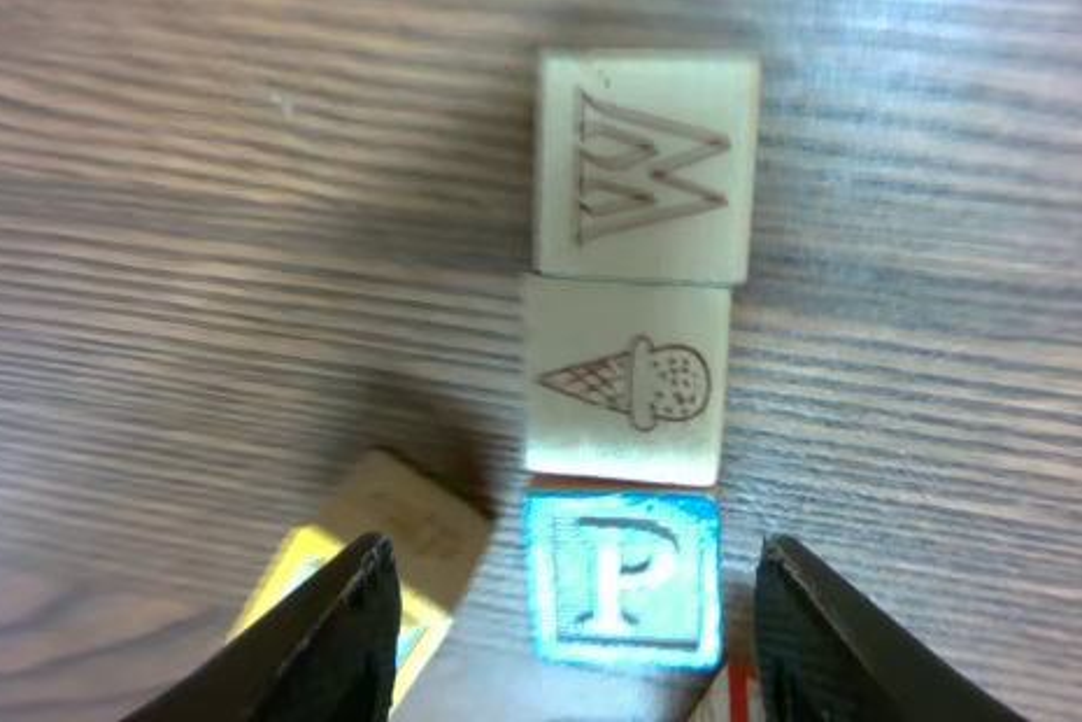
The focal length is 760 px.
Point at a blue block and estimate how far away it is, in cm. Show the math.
Location: (622, 546)
Endpoints: (530, 577), (718, 581)
Apparent size = √((718 − 530)² + (581 − 577)²) = 188 px
True size ≈ 2.9 cm
Depth = focal length × true size ÷ apparent size = 760 × 2.9 ÷ 188 = 11.7 cm
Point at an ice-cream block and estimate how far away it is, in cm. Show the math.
Location: (629, 341)
Endpoints: (528, 374), (723, 388)
Apparent size = √((723 − 528)² + (388 − 374)²) = 196 px
True size ≈ 2.8 cm
Depth = focal length × true size ÷ apparent size = 760 × 2.8 ÷ 196 = 10.9 cm
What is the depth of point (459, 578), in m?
0.13
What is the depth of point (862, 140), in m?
0.12
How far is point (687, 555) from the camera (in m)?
0.11
